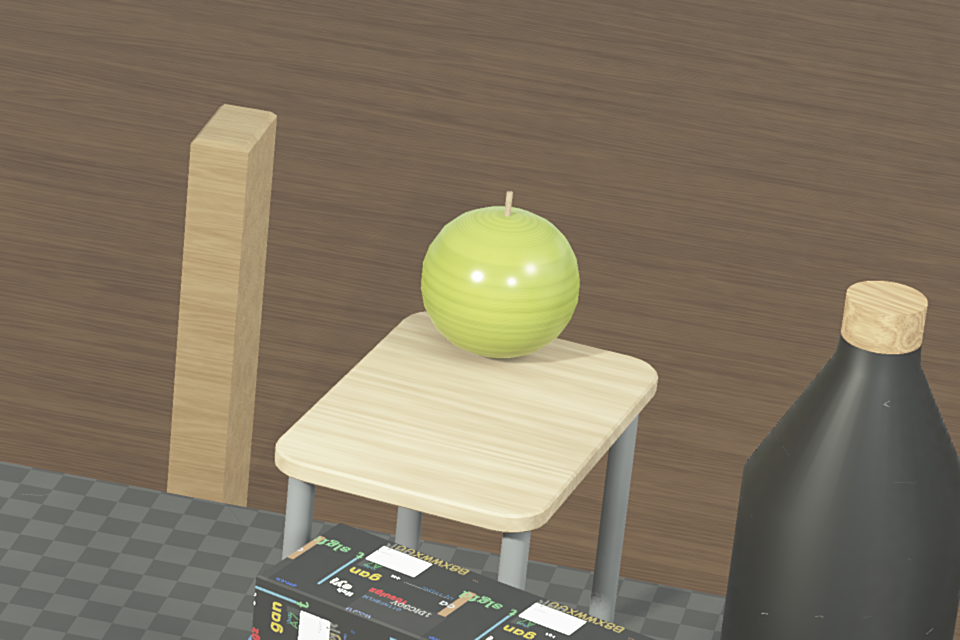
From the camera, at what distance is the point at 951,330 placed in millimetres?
3873

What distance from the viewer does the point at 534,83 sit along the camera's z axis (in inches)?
172.64

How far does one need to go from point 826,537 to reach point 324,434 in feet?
0.704

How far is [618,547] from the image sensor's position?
64.78 inches

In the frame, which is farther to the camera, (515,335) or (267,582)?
(515,335)

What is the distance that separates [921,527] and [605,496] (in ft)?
0.731

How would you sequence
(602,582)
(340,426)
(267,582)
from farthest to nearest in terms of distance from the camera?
(602,582)
(340,426)
(267,582)

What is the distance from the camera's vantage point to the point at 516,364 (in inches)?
63.53

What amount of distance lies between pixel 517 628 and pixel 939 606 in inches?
6.37

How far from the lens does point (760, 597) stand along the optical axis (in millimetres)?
1467

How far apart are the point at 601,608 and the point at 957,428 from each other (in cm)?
205.1

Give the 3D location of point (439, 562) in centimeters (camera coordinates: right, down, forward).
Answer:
(-1.5, 9.1, 147.0)

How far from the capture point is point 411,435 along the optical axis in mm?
1544

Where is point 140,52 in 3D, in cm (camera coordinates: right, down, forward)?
(-37.7, -29.7, 435.8)

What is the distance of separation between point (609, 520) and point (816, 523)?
210 millimetres

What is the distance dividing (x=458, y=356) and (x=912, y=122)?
2.823 metres

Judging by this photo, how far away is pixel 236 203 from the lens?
118.09 inches

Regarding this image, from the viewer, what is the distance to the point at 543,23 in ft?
14.979

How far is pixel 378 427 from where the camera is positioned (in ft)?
5.079

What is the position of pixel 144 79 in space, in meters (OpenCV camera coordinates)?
(-0.366, -0.262, 4.284)

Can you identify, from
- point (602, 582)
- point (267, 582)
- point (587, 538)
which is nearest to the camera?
point (267, 582)

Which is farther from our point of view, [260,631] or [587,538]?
[587,538]
